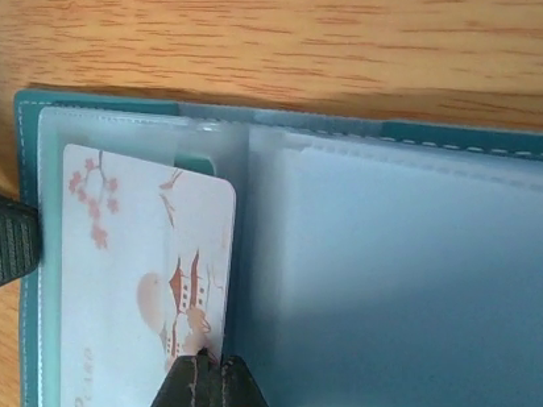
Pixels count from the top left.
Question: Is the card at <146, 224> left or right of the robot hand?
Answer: Left, as far as I can tell.

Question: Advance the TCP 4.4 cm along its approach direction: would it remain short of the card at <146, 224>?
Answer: No

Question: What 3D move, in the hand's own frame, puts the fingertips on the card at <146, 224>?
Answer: The gripper should go 1.3 cm to the left, 2.0 cm up and 2.4 cm forward.

